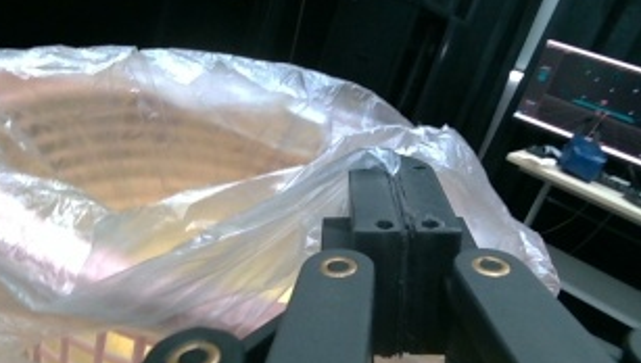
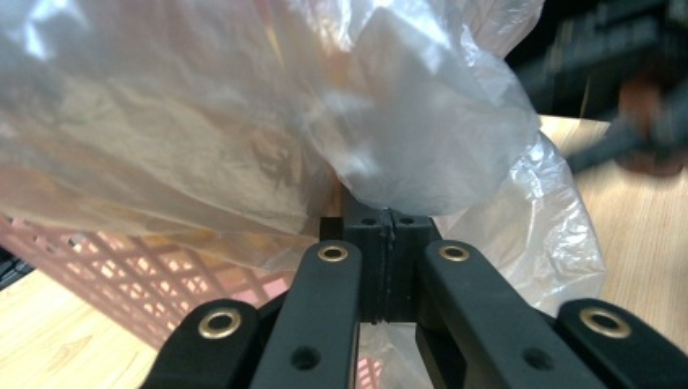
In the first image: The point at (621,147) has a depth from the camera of 164 cm.
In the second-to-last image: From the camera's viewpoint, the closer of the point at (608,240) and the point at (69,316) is the point at (69,316).
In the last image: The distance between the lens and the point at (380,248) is 9 cm.
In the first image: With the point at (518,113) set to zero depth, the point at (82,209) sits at -169 cm.
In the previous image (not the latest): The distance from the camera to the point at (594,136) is 168 cm.
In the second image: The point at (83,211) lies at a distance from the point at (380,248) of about 10 cm.
